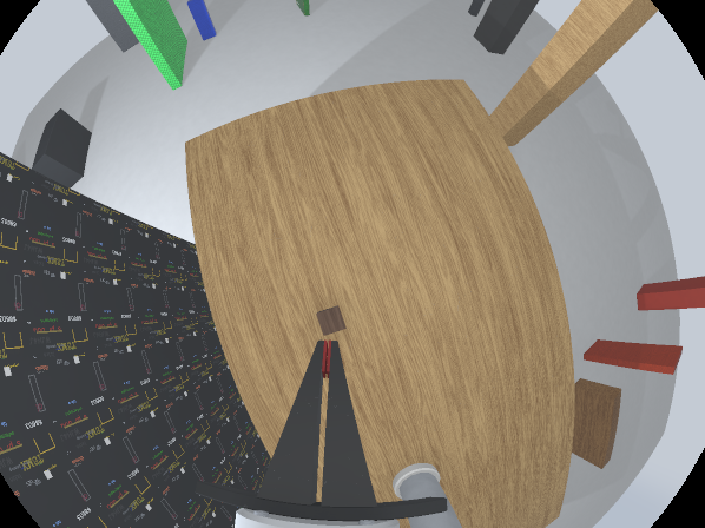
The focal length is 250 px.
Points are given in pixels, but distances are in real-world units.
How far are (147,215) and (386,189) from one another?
4.089 ft

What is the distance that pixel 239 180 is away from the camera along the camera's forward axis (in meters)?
0.395

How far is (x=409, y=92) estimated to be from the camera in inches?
17.60

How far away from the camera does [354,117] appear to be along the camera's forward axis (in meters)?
0.427

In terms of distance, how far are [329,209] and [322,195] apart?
0.091 ft

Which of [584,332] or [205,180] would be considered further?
[584,332]

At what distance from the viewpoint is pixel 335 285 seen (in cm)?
38.3

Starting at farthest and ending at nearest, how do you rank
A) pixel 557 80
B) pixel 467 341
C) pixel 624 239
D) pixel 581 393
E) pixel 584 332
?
1. pixel 624 239
2. pixel 584 332
3. pixel 581 393
4. pixel 557 80
5. pixel 467 341

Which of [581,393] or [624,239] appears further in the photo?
[624,239]

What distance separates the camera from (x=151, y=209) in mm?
977

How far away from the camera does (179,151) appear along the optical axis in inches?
40.41

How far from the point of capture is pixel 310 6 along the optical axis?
1268mm

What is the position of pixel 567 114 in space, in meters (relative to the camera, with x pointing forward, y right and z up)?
(1.310, 1.852, 1.267)

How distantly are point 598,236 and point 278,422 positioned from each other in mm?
2083

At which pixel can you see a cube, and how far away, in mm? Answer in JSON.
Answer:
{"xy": [330, 321], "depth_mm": 343}

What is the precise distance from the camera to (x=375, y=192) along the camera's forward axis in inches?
16.06

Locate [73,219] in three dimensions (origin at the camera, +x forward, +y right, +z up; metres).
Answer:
(0.303, -0.625, 0.100)

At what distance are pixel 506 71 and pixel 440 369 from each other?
2.199 m
